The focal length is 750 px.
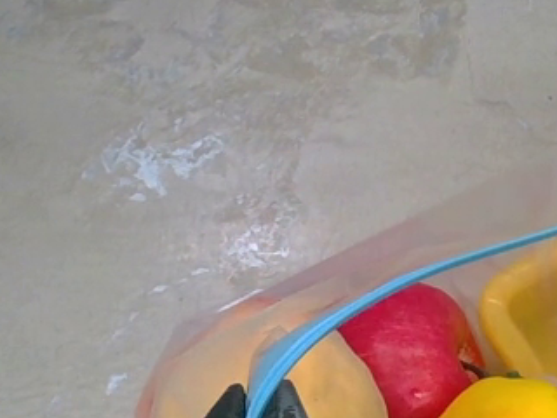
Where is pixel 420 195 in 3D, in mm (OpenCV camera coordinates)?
(73, -6, 383)

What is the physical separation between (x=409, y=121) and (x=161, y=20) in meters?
0.158

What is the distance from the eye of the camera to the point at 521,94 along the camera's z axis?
1.299 feet

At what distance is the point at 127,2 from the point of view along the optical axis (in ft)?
1.484

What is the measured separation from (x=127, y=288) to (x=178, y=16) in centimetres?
16.3

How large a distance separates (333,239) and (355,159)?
4.6 cm

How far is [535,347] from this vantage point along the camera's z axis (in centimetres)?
30.0

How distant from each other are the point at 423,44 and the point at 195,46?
0.128 metres

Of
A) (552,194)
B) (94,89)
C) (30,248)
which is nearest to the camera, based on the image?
(552,194)

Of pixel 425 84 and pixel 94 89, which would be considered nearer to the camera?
pixel 425 84

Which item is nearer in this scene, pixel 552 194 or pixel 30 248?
pixel 552 194

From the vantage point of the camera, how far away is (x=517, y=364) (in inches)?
11.31

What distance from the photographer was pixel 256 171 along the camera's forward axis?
0.401 meters

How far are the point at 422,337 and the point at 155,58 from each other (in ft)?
0.803

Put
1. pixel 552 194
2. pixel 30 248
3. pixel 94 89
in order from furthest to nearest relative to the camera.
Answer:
1. pixel 94 89
2. pixel 30 248
3. pixel 552 194

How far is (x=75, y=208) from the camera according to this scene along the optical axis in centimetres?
40.9

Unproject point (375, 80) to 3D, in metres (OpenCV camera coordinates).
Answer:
(0.053, -0.069, 0.411)

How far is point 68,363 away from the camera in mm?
378

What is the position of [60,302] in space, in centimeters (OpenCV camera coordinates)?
(-11.4, 4.9, 39.1)

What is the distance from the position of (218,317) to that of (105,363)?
0.202 feet

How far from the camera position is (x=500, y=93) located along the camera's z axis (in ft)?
1.305

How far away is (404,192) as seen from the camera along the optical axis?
15.17 inches
